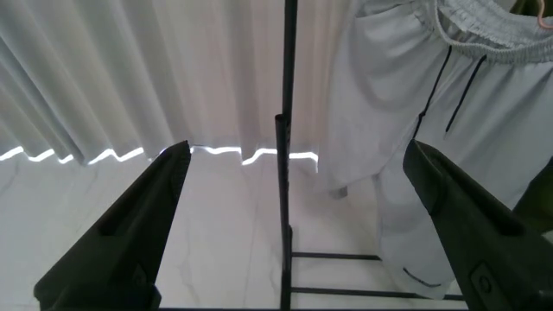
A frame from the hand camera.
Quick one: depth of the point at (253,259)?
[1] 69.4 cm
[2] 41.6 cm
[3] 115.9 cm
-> 3
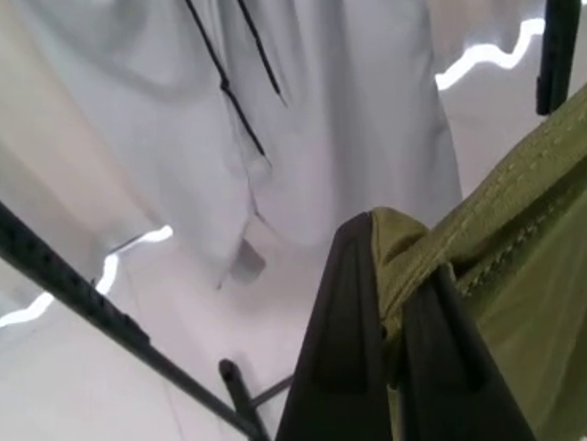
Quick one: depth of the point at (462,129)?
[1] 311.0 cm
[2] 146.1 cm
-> 2
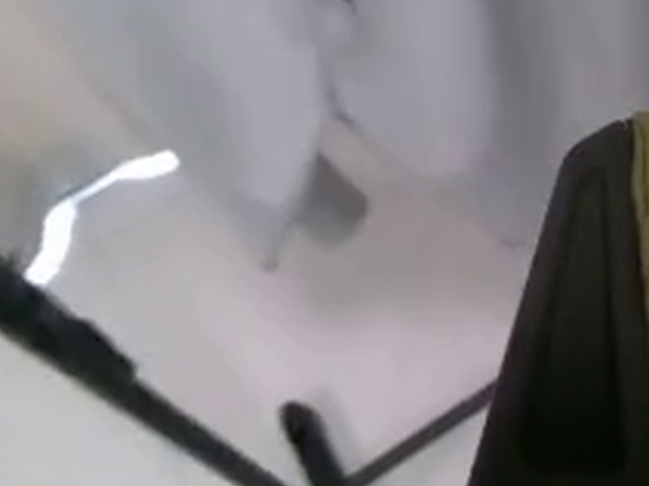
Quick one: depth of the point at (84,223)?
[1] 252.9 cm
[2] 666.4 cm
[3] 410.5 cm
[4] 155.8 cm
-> 4
